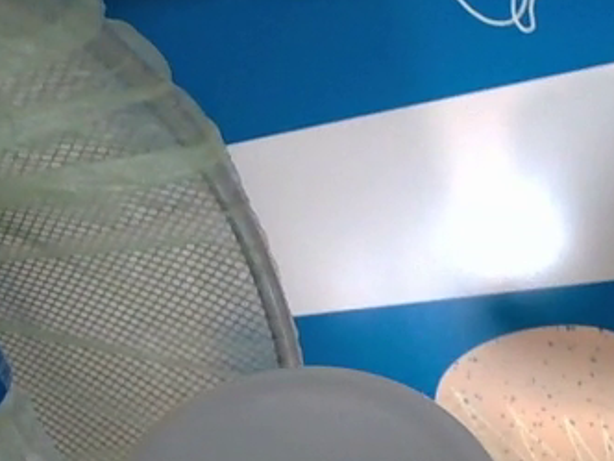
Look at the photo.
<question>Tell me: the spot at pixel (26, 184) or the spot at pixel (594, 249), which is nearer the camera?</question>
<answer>the spot at pixel (26, 184)</answer>
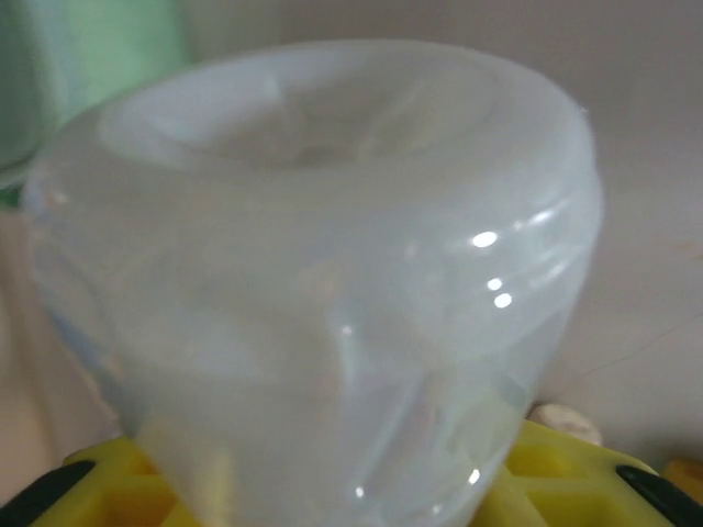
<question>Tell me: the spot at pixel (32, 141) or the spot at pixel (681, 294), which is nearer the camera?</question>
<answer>the spot at pixel (681, 294)</answer>
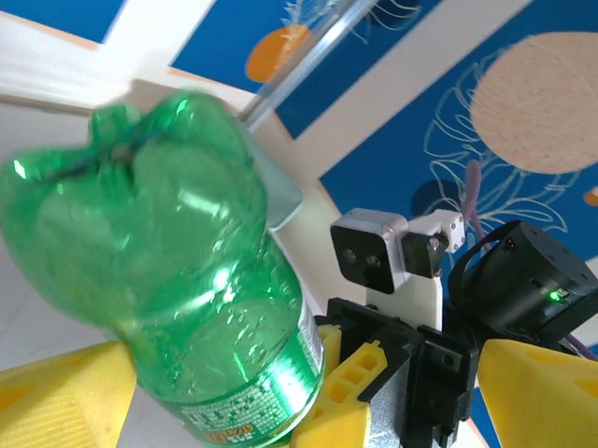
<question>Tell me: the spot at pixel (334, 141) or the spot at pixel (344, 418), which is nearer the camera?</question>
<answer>the spot at pixel (344, 418)</answer>
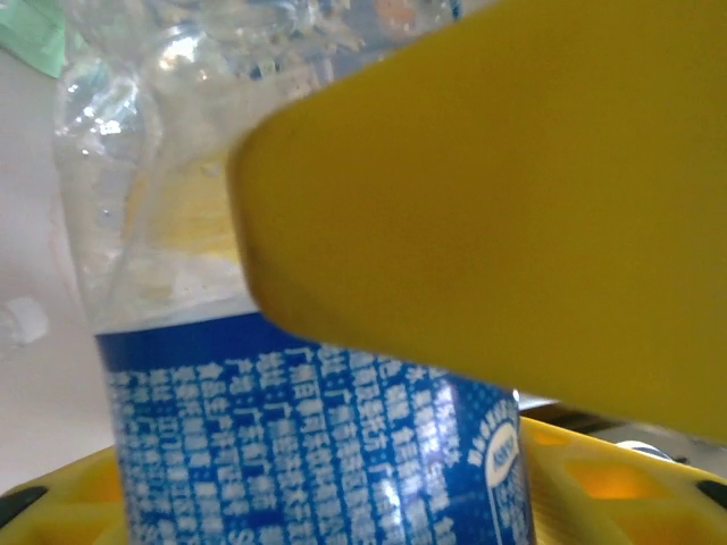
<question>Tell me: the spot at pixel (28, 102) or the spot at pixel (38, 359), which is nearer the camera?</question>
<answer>the spot at pixel (38, 359)</answer>
